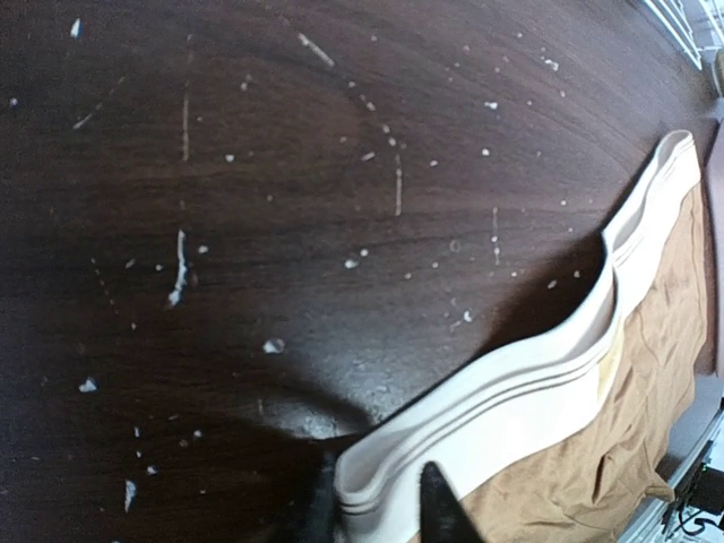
The distance from the camera to point <641, 57> is 18 cm.
Of point <191, 181> and point <481, 31>, the camera is closer to point <191, 181>.
The depth of point <432, 355> exceeds that of point <87, 189> by 5 cm.
